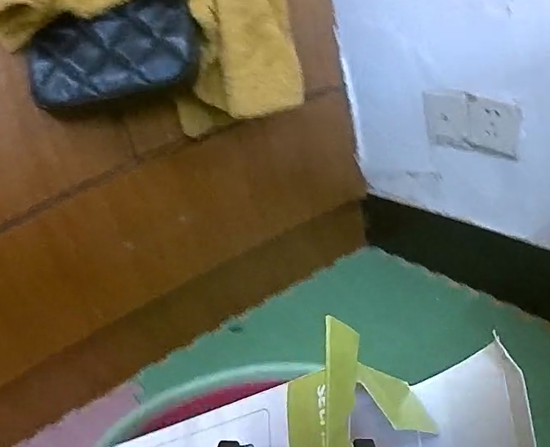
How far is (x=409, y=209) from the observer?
0.906m

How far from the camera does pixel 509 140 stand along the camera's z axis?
0.670m

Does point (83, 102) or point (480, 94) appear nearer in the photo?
point (83, 102)

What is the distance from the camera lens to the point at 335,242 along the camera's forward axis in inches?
39.33

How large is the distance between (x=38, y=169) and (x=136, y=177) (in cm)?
14.5

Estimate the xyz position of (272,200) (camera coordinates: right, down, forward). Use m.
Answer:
(-0.004, -0.039, 0.867)

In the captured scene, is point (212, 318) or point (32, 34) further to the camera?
point (212, 318)

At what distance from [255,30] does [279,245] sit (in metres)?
0.419

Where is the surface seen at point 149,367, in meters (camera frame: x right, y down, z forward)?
(-0.213, 0.237, 0.820)

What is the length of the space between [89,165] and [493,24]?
0.583 meters

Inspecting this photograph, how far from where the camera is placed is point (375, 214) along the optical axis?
996 mm

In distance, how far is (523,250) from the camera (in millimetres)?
711

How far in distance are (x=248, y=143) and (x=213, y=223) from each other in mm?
140

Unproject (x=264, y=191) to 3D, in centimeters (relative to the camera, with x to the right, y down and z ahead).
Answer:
(-1.8, -5.4, 85.4)

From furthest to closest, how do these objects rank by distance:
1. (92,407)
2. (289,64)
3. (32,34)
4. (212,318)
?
(212,318)
(92,407)
(289,64)
(32,34)

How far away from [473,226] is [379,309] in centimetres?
21.0

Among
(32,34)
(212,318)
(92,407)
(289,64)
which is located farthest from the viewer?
(212,318)

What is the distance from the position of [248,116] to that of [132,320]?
37.6 cm

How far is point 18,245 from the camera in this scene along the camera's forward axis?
2.101 feet

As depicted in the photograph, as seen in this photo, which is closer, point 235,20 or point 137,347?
point 235,20

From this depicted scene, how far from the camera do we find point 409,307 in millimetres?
815

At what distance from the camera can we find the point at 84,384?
759mm

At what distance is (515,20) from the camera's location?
58.9 centimetres
